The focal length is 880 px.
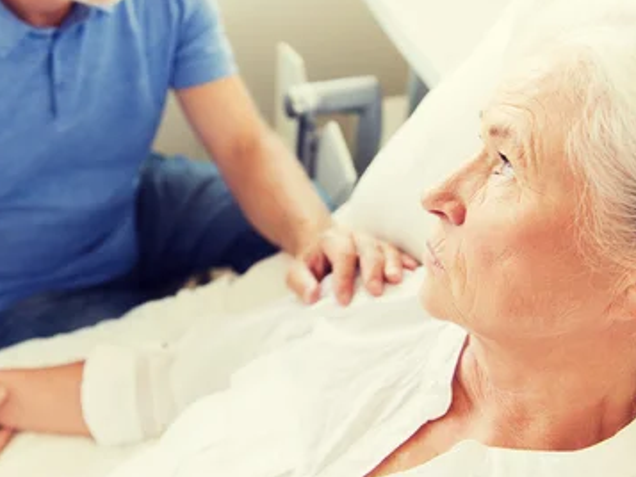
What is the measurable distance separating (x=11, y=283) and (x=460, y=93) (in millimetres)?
751

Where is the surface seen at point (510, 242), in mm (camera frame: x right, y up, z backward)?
(156, -3, -722)

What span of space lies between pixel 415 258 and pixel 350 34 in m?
0.86

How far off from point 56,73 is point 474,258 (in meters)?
0.65

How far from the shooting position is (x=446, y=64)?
1.19m

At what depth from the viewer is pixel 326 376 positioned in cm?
93

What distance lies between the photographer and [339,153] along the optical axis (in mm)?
1450

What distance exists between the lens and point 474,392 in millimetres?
872

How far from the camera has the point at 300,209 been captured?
1.25 metres

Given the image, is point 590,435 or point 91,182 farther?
point 91,182

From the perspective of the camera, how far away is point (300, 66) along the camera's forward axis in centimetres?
151

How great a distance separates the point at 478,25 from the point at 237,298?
522 millimetres

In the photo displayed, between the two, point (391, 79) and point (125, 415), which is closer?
point (125, 415)

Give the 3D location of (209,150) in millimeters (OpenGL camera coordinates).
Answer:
(-167, 136, -1344)

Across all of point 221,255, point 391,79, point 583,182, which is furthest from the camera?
point 391,79

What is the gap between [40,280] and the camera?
1.35 meters

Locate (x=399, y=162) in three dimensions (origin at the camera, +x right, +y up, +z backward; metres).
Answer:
(0.10, 0.09, -1.05)

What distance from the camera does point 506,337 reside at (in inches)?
29.9

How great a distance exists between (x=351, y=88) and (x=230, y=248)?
0.34 meters

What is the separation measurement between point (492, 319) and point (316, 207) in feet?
1.77

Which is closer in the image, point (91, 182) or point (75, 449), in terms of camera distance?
point (75, 449)

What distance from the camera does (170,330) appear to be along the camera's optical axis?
118 cm

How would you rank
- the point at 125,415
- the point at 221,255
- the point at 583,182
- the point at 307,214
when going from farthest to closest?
1. the point at 221,255
2. the point at 307,214
3. the point at 125,415
4. the point at 583,182
